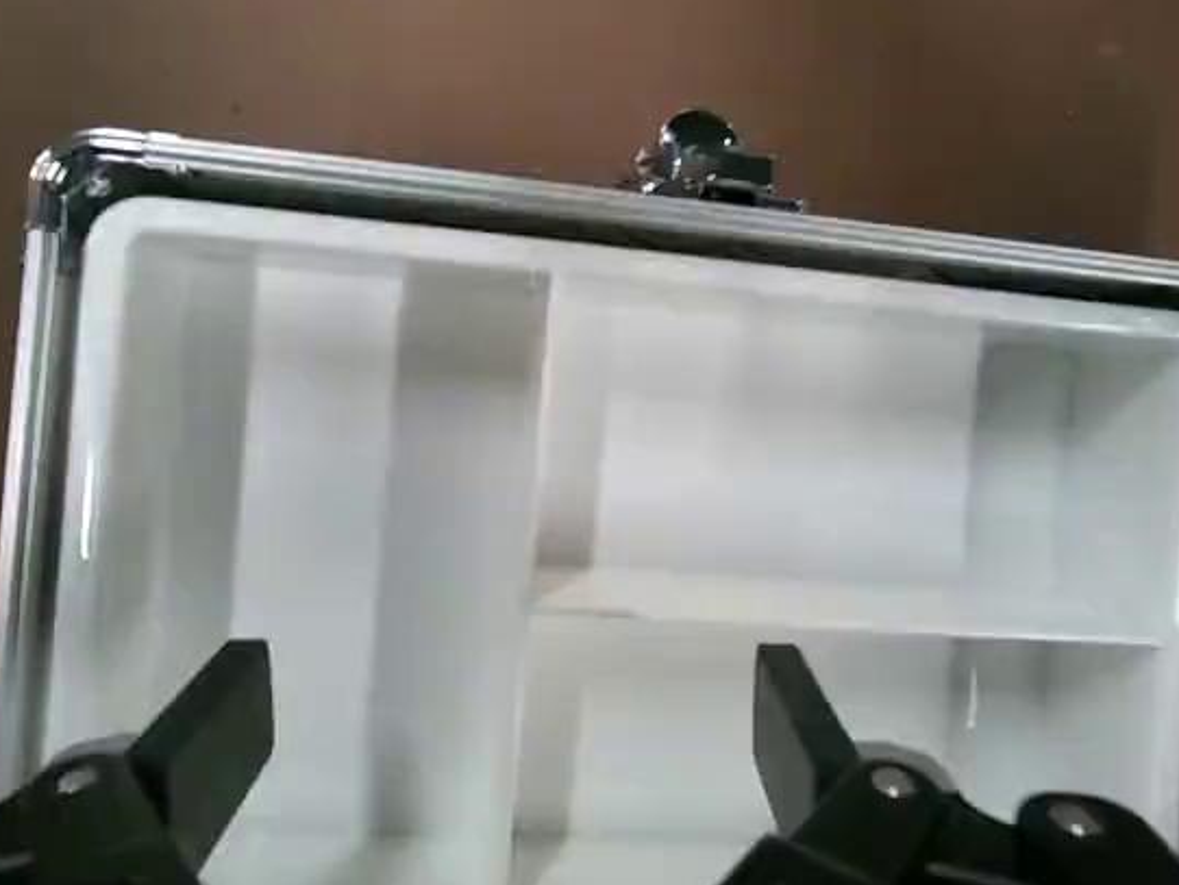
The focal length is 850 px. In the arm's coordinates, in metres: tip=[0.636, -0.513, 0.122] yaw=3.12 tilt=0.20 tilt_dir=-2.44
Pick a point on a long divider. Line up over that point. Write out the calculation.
Long divider: at (529, 653)
Spot straight below the gripper: (506, 609)
Gap right in the picture ≈ 0.005 m
Gap up in the picture ≈ -0.011 m
Picture right, in the arm's axes = (cos(yaw), sin(yaw)) = (cos(3.12), sin(3.12)) = (-1.000, 0.022)
Picture up, in the arm's axes = (-sin(yaw), cos(yaw)) = (-0.022, -1.000)
Move = gap right * picture right + gap up * picture up = 0.005 * (-1.000, 0.022) + (-0.011) * (-0.022, -1.000) = (-0.005, 0.011) m
Target = tip + move = (0.636, -0.513) + (-0.005, 0.011) = (0.631, -0.502) m
Length of the move = sqrt((-0.005)^2 + 0.011^2) = 0.012 m
Already lined up (within 0.02 m)? 0.012 < 0.02, so yes
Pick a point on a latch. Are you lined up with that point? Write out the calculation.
Latch: at (708, 164)
Spot straight below the gripper: (506, 609)
Gap right in the picture ≈ 0.038 m
Gap up in the picture ≈ 0.094 m
Picture right, in the arm's axes = (cos(yaw), sin(yaw)) = (cos(3.12), sin(3.12)) = (-1.000, 0.022)
Picture up, in the arm's axes = (-sin(yaw), cos(yaw)) = (-0.022, -1.000)
Move = gap right * picture right + gap up * picture up = 0.038 * (-1.000, 0.022) + 0.094 * (-0.022, -1.000) = (-0.040, -0.093) m
Target = tip + move = (0.636, -0.513) + (-0.040, -0.093) = (0.596, -0.606) m
Length of the move = sqrt((-0.040)^2 + (-0.093)^2) = 0.101 m
Lined up (within 0.02 m)? 0.101 >= 0.02, so no
